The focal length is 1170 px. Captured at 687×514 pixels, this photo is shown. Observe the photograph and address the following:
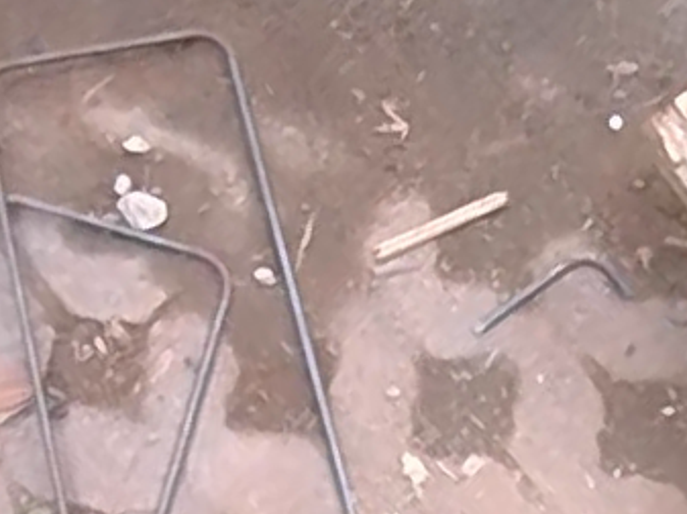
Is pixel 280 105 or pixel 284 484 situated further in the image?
pixel 280 105

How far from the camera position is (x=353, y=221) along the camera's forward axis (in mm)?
710

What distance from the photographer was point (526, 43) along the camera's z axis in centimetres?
74.8

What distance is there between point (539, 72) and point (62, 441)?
367mm

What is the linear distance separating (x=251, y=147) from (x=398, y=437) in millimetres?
201

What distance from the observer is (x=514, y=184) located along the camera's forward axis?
71.7cm

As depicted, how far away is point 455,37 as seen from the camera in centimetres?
75.0

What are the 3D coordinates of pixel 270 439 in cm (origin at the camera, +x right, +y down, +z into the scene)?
(-4.1, 10.4, 66.8)

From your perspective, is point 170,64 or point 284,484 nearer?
point 284,484

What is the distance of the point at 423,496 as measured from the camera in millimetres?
656

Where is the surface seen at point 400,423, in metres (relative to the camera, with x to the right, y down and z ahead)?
(0.033, 0.095, 0.670)

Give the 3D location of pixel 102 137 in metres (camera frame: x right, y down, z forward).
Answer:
(-0.148, -0.074, 0.729)

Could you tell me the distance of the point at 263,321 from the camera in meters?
0.69

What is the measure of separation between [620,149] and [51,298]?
1.164 feet

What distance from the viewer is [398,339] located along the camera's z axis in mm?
687

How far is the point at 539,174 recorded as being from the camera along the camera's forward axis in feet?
2.36

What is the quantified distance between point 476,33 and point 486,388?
0.766ft

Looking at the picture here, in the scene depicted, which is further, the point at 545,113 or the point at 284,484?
the point at 545,113

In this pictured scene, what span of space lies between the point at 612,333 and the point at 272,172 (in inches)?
8.96

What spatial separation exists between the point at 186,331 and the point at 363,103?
0.588 ft

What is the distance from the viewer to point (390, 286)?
0.70 metres
